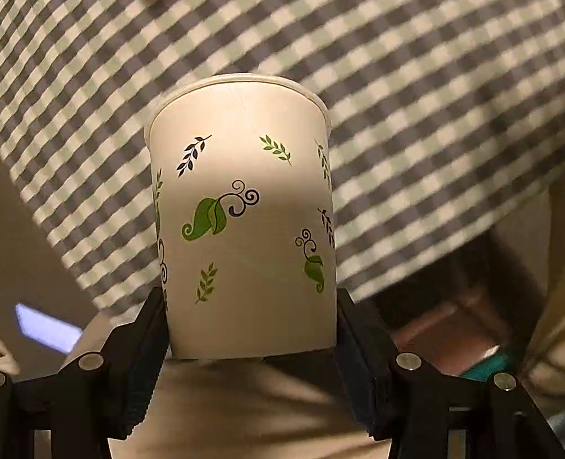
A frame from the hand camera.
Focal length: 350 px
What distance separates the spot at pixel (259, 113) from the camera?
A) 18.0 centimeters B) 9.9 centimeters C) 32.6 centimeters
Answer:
B)
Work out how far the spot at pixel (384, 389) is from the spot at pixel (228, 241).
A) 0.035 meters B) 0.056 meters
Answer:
B)
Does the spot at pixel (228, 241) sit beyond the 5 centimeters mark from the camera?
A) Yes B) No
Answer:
A)
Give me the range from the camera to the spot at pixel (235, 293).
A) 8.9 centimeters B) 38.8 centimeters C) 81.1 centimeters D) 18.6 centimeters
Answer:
A)
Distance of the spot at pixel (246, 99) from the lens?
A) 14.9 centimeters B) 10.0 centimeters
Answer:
B)
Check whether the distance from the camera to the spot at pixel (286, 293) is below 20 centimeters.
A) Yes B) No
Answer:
A)
